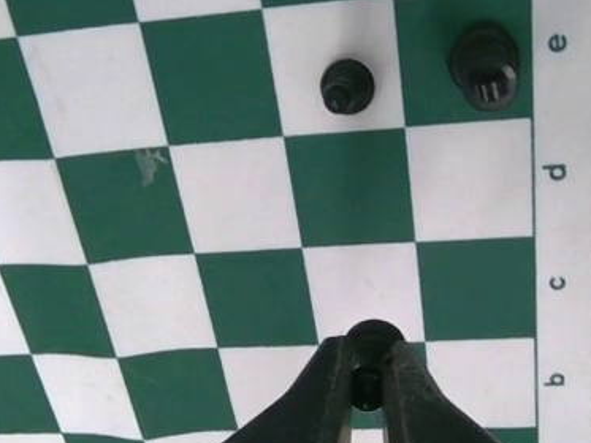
Tell me if the black pawn at pixel (346, 79) is wider than 3 cm. Answer in JSON. Answer: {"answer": false}
Length of the straight line joining the board at pixel (53, 45) and the black pawn at pixel (346, 79) in centimeters? Answer in JSON. Answer: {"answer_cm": 8.9}
